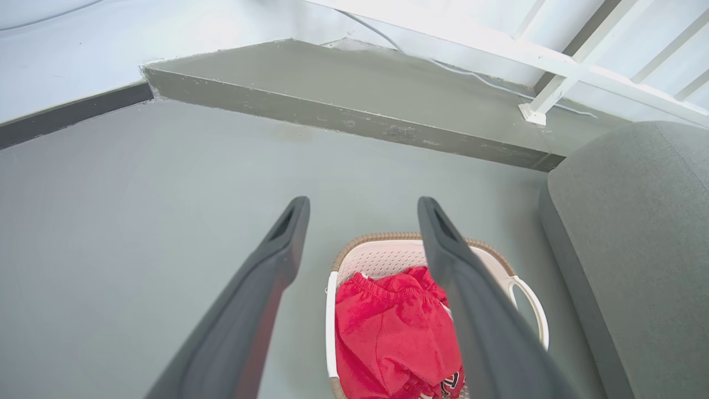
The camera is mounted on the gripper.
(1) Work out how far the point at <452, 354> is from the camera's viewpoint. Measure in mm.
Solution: approximately 342 mm
